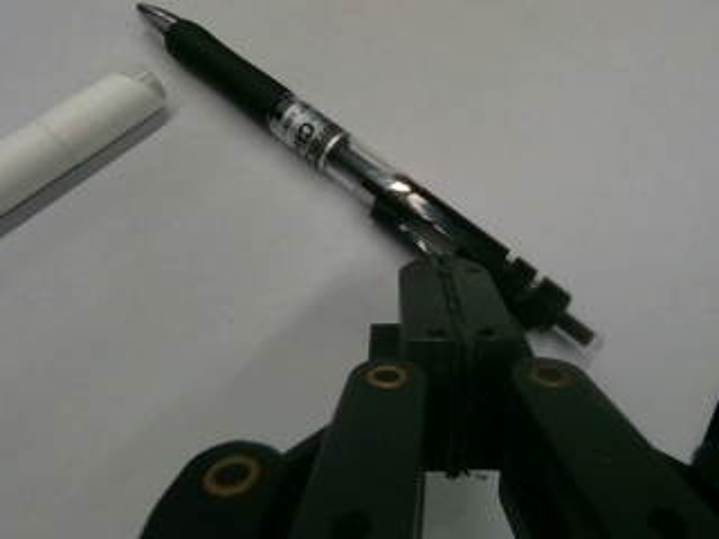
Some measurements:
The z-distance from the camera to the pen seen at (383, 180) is 12.0 centimeters.
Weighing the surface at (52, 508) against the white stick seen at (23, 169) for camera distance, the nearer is the surface at (52, 508).
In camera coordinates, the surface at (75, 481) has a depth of 9.6 centimeters.
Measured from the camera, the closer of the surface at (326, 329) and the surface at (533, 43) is the surface at (326, 329).
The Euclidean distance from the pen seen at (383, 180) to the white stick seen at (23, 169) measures 8.2 centimeters.
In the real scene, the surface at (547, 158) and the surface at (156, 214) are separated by 10.6 centimeters, point to point.
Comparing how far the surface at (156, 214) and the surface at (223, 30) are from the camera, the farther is the surface at (223, 30).
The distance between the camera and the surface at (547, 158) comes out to 13.7 centimeters.
